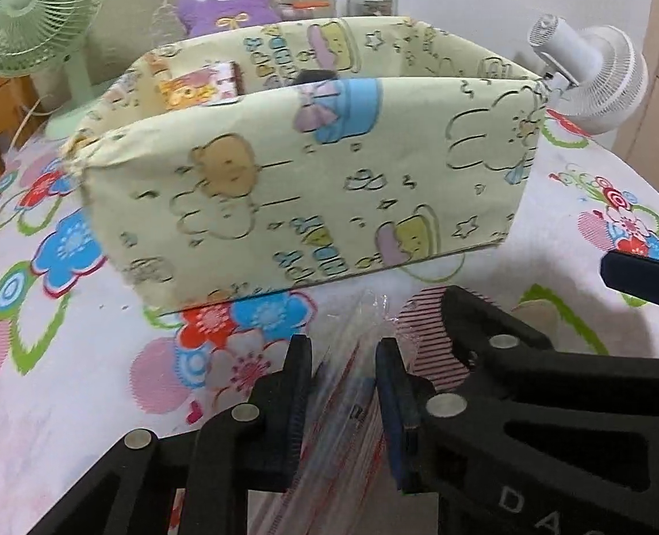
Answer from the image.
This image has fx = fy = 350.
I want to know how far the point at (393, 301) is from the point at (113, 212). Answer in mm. 126 millimeters.
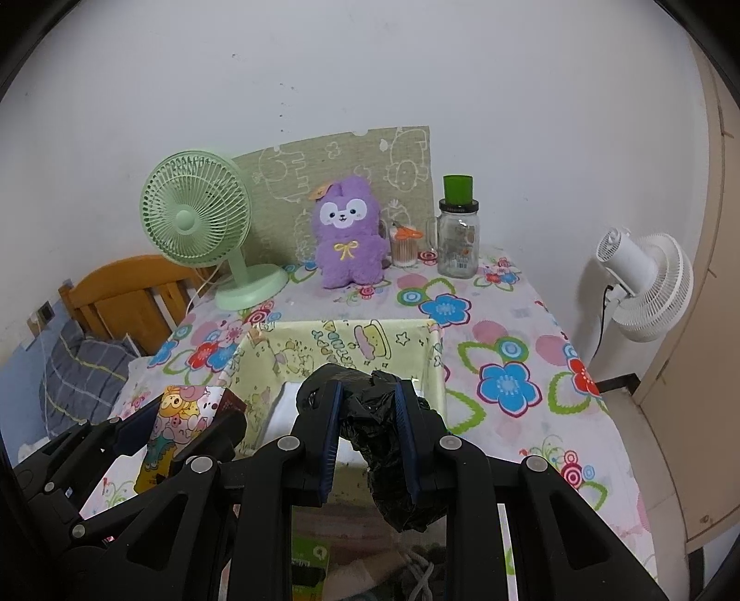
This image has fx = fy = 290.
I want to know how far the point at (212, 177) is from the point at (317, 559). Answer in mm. 488 millimeters.
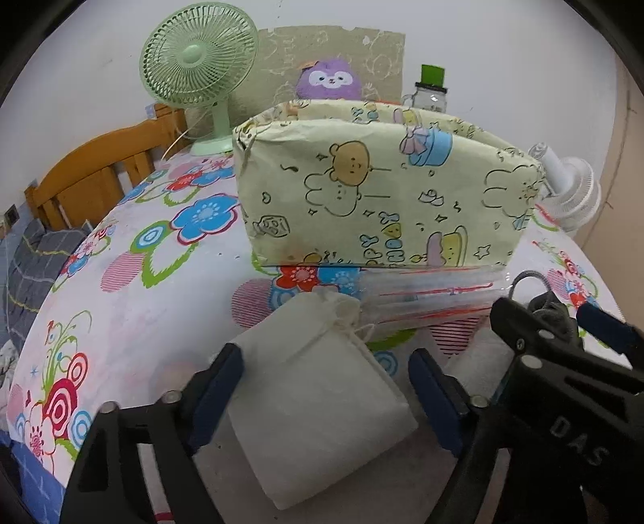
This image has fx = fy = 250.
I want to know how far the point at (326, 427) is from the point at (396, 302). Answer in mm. 88 millimeters.
